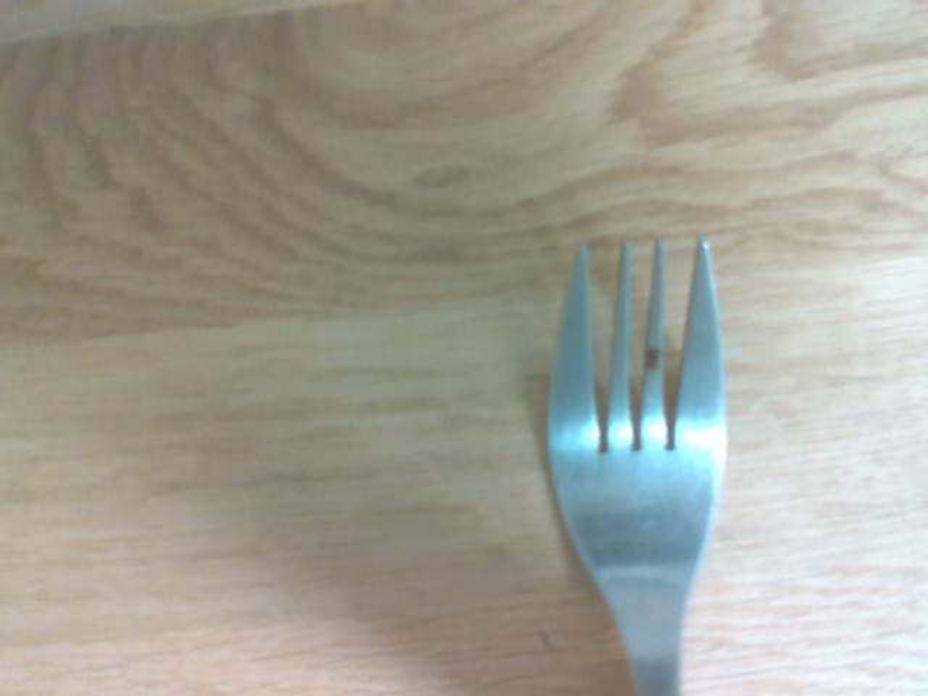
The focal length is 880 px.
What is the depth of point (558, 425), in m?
0.142
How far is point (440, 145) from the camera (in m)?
0.145
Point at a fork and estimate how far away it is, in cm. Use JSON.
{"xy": [640, 463], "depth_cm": 14.2}
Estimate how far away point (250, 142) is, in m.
0.145
